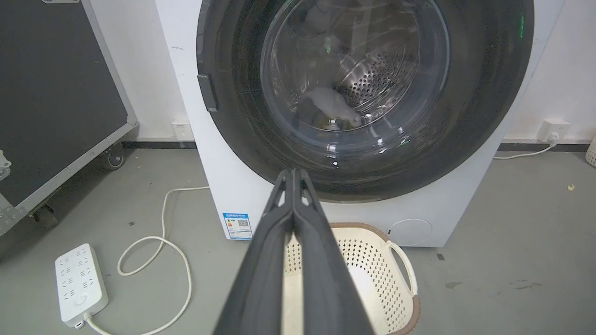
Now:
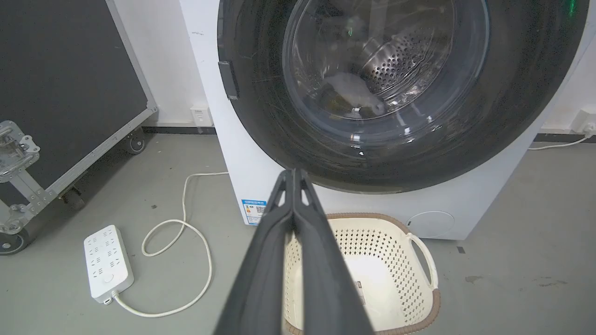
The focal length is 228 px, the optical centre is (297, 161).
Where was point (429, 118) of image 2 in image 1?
[400, 129]
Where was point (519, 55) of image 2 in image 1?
[477, 70]
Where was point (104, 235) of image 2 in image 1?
[77, 254]
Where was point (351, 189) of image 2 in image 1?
[331, 198]
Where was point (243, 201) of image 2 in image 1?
[224, 214]
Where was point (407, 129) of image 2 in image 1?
[380, 140]
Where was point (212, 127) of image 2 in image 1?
[193, 141]
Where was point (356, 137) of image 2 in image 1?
[332, 148]
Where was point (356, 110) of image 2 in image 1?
[333, 122]
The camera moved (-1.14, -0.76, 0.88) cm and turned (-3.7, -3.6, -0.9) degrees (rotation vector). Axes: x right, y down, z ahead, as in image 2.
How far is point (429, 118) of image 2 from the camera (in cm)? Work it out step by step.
In image 1: (400, 129)
Lens distortion: small
With the camera's turn undone = (400, 129) rotated by (3.7, 3.6, 0.9) degrees = (420, 114)
Disparity in x = 420 − 429 = -9 px, too small to triangulate
Depth by eye ≈ 39.5 cm
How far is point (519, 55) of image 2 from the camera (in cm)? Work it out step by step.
In image 1: (477, 70)
Lens distortion: too large to triangulate
Depth by eye ≈ 28.7 cm
